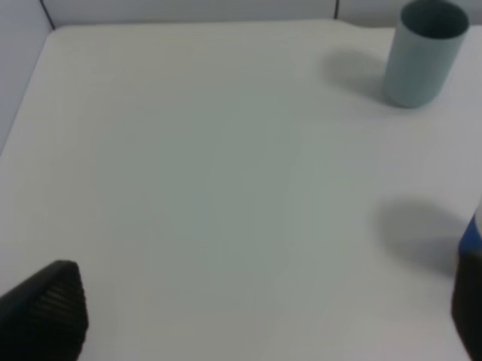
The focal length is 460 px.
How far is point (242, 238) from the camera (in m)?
0.428
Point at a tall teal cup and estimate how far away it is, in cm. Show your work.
Location: (425, 52)
Edge pixels: (392, 42), (452, 64)
Apparent size = √((452 − 392)² + (64 − 42)²) = 64 px
Physical size ≈ 6.6 cm
Depth = focal length × physical size / apparent size = 460 × 6.6 / 64 = 47.4 cm
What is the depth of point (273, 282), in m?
0.401
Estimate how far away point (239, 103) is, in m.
0.538
